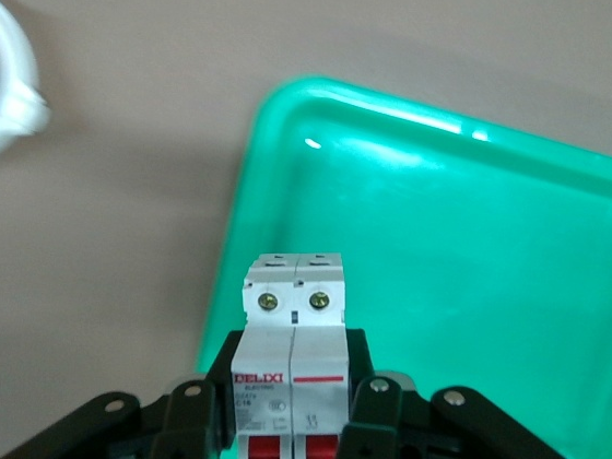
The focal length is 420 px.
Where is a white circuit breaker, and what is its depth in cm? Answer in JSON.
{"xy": [291, 360], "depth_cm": 13.0}
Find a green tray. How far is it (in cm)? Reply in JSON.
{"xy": [507, 251], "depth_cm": 30.3}
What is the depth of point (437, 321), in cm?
30.7
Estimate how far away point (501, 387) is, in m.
0.317
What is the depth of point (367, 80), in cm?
28.2
